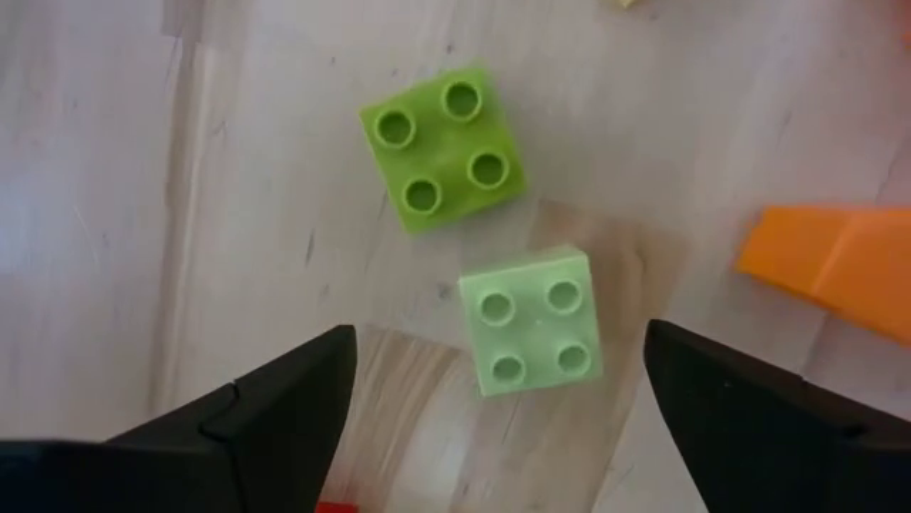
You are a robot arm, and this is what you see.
If a waterline drawn on the image rose steadily from its bottom edge, which of the pale green block seen at (528,321) or the brighter green block seen at (441,151) would it reach first?
=> the pale green block
If the items were numbered upward starting from the bottom of the picture, which of the pale green block seen at (528,321) or the brighter green block seen at (441,151) gets the larger number?
=> the brighter green block
